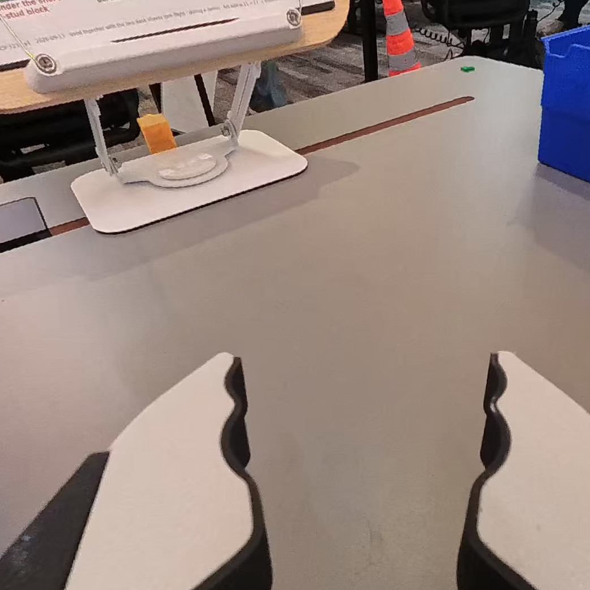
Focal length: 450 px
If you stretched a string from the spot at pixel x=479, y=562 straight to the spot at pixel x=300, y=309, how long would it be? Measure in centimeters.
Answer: Roughly 27.7 cm in a straight line.
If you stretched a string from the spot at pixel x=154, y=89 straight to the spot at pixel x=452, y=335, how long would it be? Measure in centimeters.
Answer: Roughly 261.3 cm in a straight line.
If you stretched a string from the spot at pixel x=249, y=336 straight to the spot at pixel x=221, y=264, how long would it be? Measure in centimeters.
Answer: Roughly 10.1 cm in a straight line.
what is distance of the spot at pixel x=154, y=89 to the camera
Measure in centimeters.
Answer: It's 260.0 cm away.
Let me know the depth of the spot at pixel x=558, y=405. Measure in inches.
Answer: 3.5 in, roughly.
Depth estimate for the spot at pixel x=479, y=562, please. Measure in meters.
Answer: Its depth is about 0.059 m.
